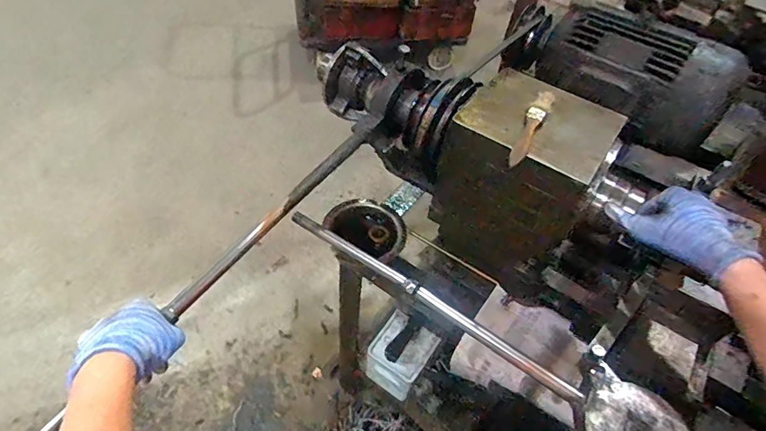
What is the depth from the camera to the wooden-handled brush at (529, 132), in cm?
52.8
